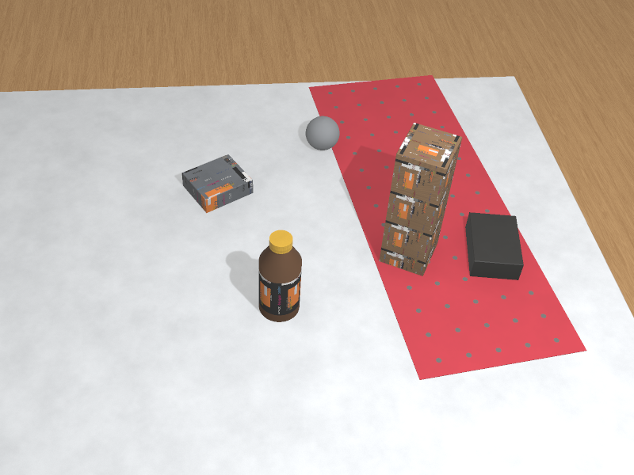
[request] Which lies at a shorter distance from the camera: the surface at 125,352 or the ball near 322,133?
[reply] surface at 125,352
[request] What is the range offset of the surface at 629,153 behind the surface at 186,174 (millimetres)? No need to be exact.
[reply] 1170
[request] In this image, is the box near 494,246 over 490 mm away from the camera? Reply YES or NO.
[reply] YES.
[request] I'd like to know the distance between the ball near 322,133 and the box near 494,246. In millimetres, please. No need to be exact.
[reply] 339
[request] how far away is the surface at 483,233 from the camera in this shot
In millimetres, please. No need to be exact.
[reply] 1191
